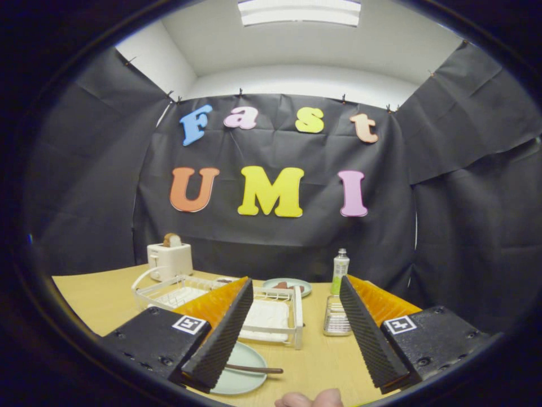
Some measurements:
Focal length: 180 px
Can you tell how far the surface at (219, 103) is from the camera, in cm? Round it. 110 cm
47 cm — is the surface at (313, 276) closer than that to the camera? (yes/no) no
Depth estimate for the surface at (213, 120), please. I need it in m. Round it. 1.07 m
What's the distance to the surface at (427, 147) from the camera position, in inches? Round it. 28 in
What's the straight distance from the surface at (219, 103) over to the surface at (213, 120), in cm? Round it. 20 cm
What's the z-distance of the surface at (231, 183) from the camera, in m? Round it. 0.99 m
